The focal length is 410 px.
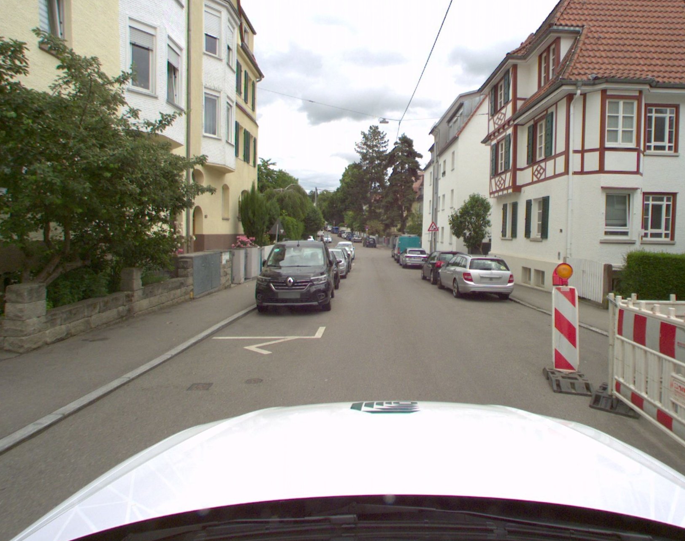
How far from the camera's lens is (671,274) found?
34.3 ft

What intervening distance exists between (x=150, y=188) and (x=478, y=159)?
995 inches

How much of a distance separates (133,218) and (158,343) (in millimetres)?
2865

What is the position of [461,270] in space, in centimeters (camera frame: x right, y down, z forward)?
(385, -2, 1282)

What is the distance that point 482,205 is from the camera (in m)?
25.1

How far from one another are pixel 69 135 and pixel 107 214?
4.85ft

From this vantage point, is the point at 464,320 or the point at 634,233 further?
the point at 634,233

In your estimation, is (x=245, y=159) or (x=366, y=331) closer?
(x=366, y=331)

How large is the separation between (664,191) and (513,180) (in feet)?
18.4

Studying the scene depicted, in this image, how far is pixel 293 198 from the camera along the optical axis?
34369 mm

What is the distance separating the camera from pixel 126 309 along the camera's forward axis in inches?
330

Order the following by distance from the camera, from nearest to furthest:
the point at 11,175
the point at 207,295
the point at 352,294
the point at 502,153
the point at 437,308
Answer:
the point at 11,175 < the point at 437,308 < the point at 207,295 < the point at 352,294 < the point at 502,153

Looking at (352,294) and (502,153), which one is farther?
(502,153)

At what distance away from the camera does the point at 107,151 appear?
5.96 metres

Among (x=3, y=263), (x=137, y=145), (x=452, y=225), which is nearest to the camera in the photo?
(x=137, y=145)

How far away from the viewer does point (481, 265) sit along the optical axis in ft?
41.7

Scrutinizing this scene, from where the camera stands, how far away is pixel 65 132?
556 centimetres

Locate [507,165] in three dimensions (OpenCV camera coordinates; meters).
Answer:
(7.41, -4.63, 17.42)

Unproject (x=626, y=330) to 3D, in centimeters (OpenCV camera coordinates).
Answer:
(269, 55, 366)

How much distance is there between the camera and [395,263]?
33.7 m

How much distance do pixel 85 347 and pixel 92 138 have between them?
3016mm

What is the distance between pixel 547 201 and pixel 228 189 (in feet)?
46.8

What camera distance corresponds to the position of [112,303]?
7.94 metres
